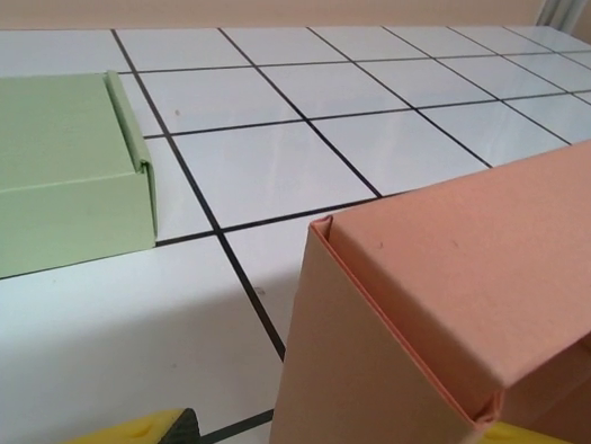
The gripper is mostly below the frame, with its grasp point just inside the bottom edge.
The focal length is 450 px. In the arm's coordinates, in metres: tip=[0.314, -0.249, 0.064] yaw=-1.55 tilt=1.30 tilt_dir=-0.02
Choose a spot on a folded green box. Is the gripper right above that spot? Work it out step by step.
Folded green box: pixel (41, 187)
Going straight down, the gripper lands at: (315, 430)
Error right in the image ~ -0.103 m
Error up in the image ~ 0.097 m
Image right, in the arm's axes = (cos(yaw), sin(yaw)) = (cos(-1.55), sin(-1.55)) = (0.021, -1.000)
Image up, in the arm's axes = (-sin(yaw), cos(yaw)) = (1.000, 0.021)
Move = error right * image right + error up * image up = -0.103 * (0.021, -1.000) + 0.097 * (1.000, 0.021) = (0.095, 0.105) m
Goal = tip + move = (0.314, -0.249) + (0.095, 0.105) = (0.409, -0.144) m
Length of the move = sqrt(0.095**2 + 0.105**2) = 0.142 m
Lined up (within 0.02 m)? 0.142 >= 0.02, so no
